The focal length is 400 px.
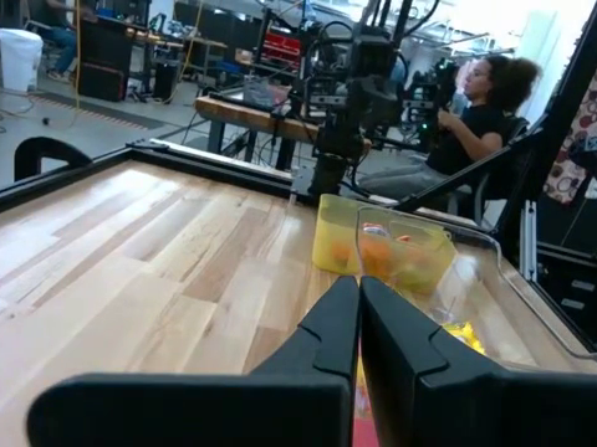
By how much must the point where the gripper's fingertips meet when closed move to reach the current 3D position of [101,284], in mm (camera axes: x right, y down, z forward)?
(-207, 40, 292)

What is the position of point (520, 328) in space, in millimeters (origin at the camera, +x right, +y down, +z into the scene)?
(288, 136, 501)

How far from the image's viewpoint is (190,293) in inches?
16.52

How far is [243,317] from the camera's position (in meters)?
0.402

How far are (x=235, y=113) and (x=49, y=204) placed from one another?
1.343 meters

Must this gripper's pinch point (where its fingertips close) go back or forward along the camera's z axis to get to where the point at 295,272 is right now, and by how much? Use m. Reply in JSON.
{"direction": "forward", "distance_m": 0.401}

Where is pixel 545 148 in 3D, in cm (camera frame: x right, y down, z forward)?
(43.6, -13.3, 68.1)

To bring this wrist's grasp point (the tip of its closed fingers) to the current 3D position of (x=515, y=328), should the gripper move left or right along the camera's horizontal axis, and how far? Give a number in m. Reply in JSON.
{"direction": "right", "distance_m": 0.262}

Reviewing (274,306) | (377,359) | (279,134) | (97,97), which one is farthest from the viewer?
(97,97)

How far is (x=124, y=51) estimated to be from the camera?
4.905m

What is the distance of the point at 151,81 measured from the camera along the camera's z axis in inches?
212.08

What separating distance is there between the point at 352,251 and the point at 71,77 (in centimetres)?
562.2

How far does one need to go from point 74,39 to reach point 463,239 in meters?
5.483

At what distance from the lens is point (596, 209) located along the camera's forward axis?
272.1cm

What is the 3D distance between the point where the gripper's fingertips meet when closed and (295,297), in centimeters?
35.4

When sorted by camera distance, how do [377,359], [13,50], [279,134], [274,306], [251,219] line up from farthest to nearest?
1. [13,50]
2. [279,134]
3. [251,219]
4. [274,306]
5. [377,359]

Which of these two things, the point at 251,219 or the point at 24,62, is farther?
the point at 24,62

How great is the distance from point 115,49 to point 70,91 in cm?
78.3

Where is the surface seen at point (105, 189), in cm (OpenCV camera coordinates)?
(-28.7, -5.1, 61.7)

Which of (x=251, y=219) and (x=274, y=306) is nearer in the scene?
(x=274, y=306)

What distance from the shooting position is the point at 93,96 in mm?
5063

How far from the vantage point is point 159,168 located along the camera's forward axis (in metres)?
0.761

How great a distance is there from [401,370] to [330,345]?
0.044 feet

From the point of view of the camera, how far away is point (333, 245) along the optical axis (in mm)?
518

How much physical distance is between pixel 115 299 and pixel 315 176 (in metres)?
0.453

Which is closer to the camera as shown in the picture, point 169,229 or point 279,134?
point 169,229

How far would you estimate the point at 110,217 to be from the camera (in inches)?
21.06
